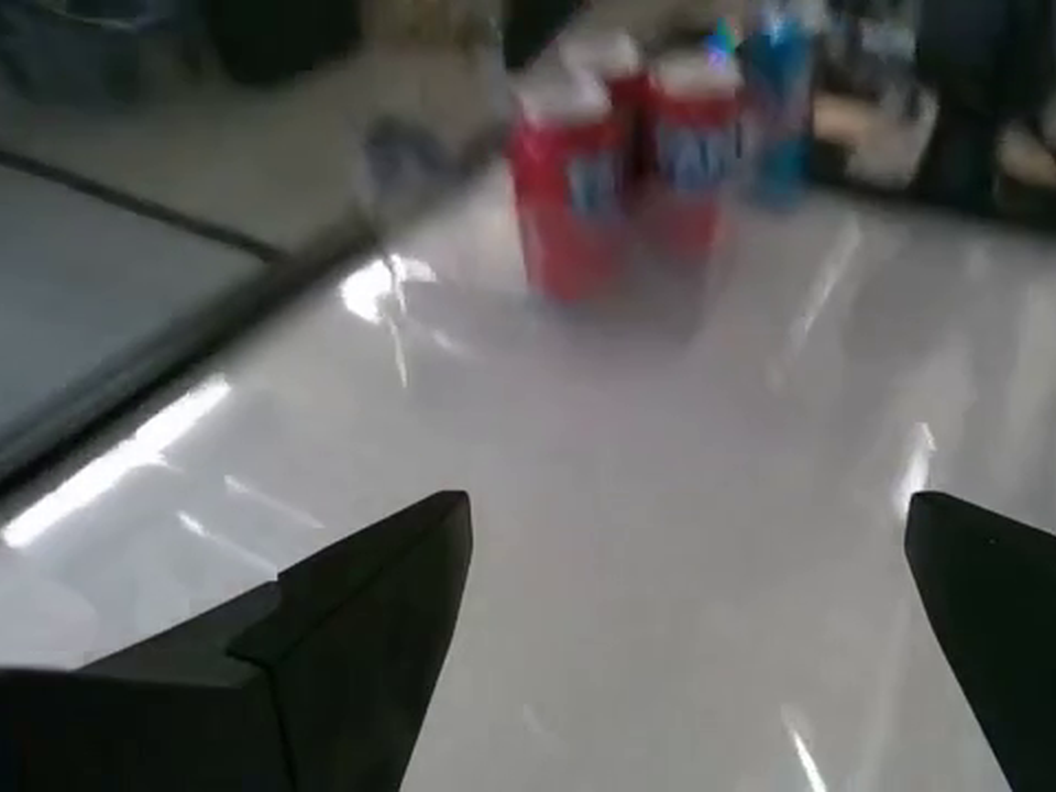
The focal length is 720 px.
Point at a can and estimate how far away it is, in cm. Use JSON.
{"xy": [568, 133], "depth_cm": 39.6}
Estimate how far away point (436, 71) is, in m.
3.325
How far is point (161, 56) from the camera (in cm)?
310.4
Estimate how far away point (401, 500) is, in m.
0.357
